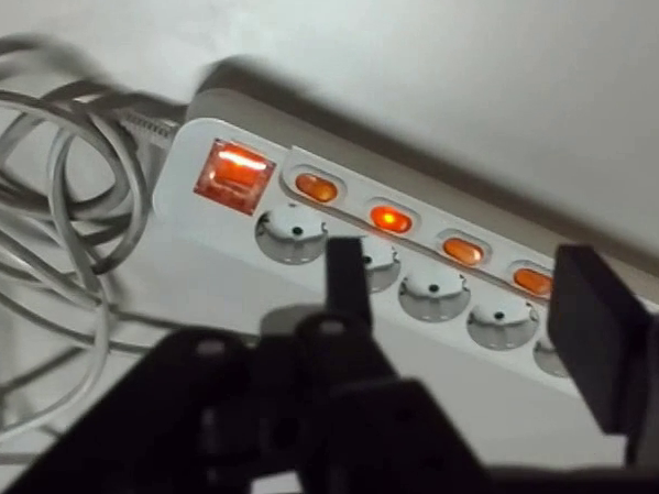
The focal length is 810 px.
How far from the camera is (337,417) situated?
0.334 feet

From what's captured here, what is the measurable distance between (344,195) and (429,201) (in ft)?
0.142

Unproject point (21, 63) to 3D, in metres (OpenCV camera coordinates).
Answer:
(-0.163, -0.097, 0.420)

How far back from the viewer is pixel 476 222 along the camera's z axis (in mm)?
415

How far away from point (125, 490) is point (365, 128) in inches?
13.71

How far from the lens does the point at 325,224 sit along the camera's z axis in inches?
16.53

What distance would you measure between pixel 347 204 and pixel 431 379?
0.166m

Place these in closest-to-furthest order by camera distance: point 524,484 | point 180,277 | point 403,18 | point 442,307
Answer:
point 524,484 → point 403,18 → point 442,307 → point 180,277

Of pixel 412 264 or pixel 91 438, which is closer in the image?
pixel 91 438

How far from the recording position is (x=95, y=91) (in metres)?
0.425

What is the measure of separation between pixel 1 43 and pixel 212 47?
112 millimetres

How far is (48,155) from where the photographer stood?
0.450 m

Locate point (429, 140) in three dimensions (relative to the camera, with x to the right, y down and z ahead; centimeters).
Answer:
(5.3, -5.7, 42.6)

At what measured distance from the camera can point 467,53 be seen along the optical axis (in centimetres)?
39.7

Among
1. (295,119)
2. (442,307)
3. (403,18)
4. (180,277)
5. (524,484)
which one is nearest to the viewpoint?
(524,484)

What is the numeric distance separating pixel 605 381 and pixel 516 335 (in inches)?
12.61

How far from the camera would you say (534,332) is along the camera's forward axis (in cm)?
45.1

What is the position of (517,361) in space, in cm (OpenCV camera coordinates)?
(10.5, 6.4, 46.0)

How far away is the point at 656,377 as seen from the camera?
0.118 meters

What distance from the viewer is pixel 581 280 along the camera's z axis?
0.154 meters

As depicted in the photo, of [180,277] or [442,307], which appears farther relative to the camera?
[180,277]

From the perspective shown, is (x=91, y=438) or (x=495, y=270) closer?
(x=91, y=438)

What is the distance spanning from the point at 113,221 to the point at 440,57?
212mm
